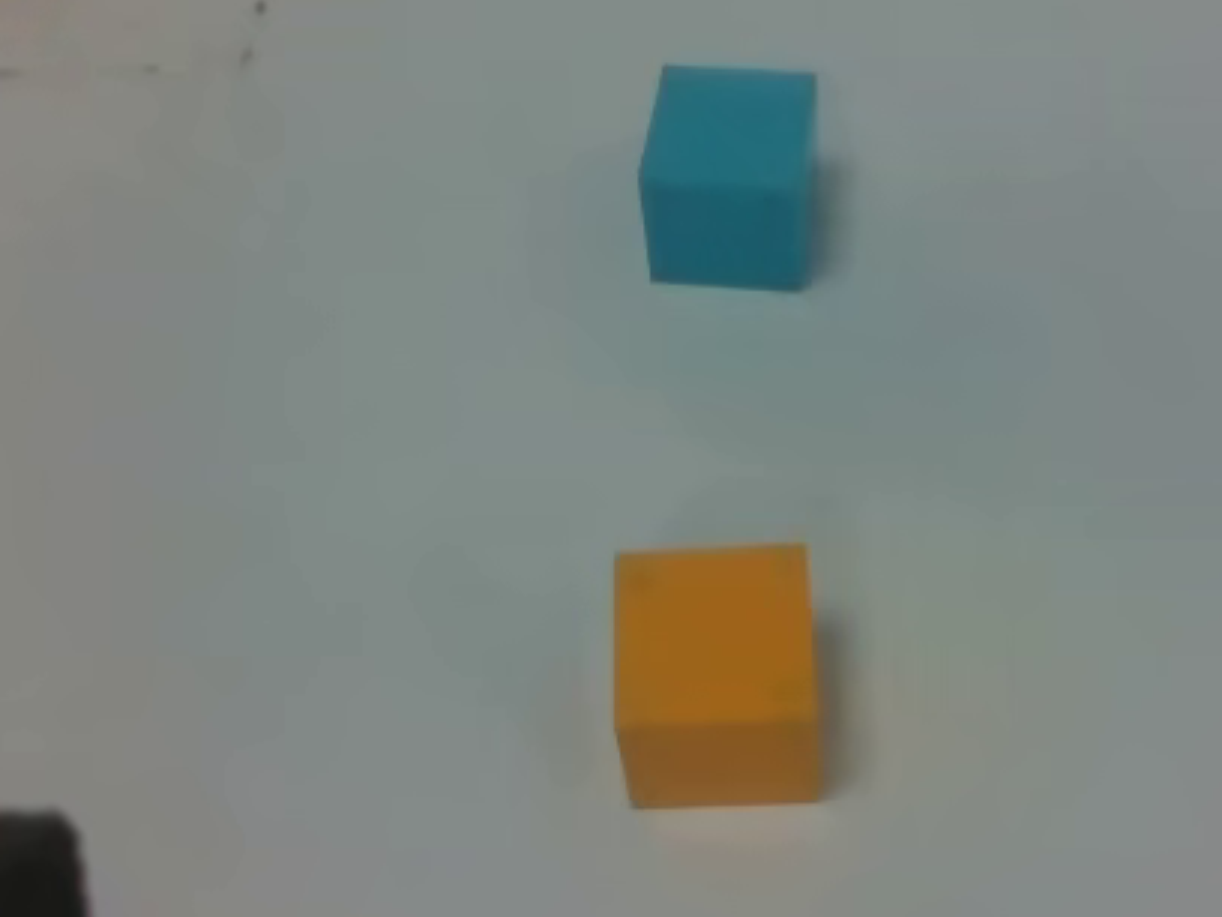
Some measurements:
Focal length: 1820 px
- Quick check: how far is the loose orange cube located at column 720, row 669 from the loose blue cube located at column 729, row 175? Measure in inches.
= 5.4
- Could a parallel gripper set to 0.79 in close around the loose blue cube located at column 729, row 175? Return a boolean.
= false
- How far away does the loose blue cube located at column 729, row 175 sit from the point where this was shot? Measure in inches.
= 17.5
